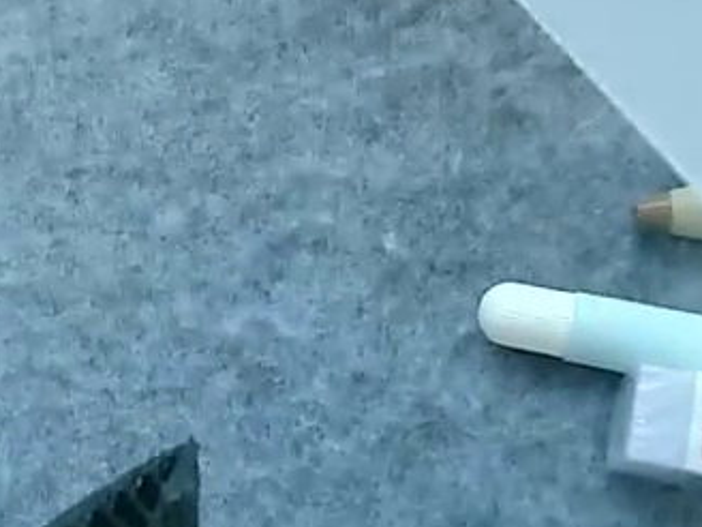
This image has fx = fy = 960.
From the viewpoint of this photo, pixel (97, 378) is 171 millimetres away.
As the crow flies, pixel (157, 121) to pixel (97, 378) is 54 millimetres.
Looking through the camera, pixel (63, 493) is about 163 millimetres away.
